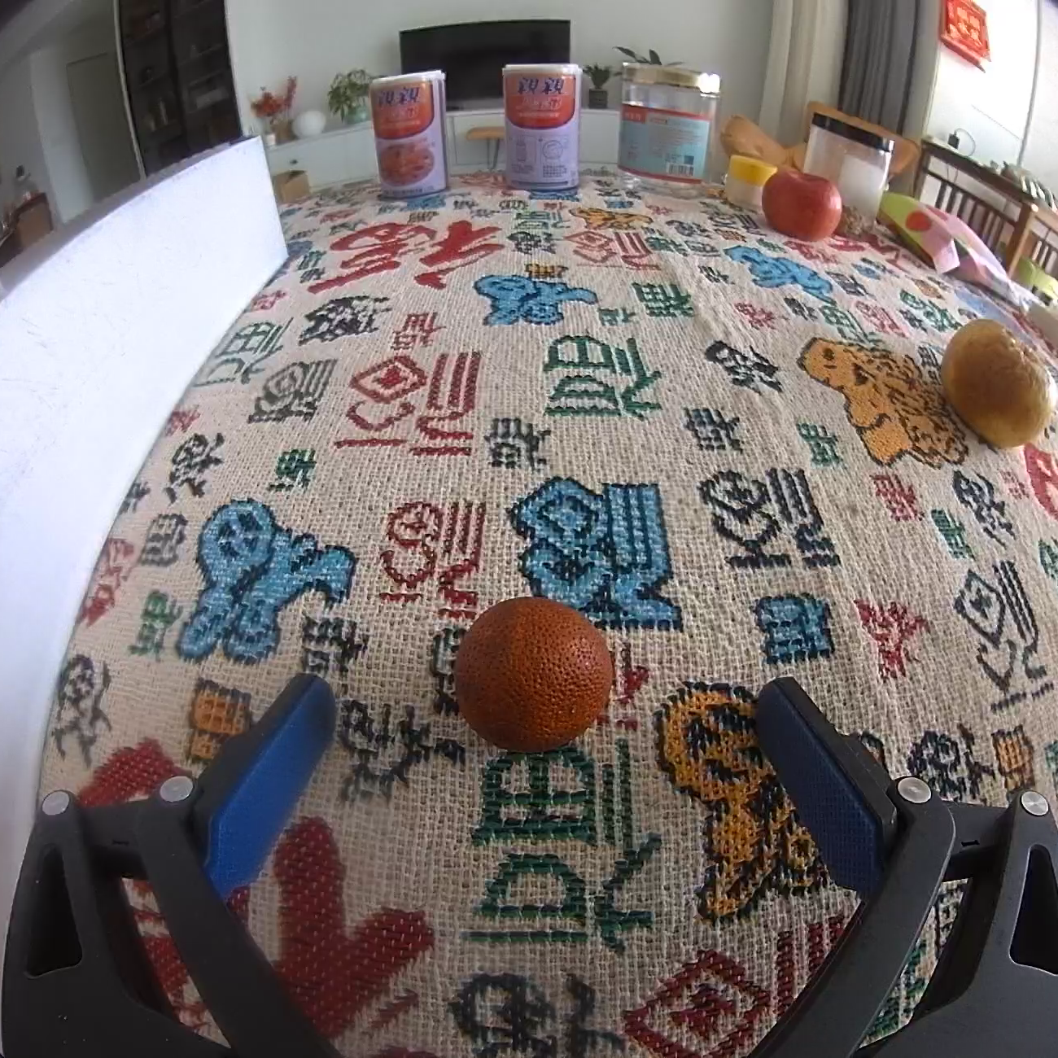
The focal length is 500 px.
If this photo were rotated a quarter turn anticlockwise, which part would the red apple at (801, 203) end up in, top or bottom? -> top
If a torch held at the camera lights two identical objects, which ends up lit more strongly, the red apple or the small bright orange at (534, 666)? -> the small bright orange
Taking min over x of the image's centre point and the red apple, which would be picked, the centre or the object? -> the centre
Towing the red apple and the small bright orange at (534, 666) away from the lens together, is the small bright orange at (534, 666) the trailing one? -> yes
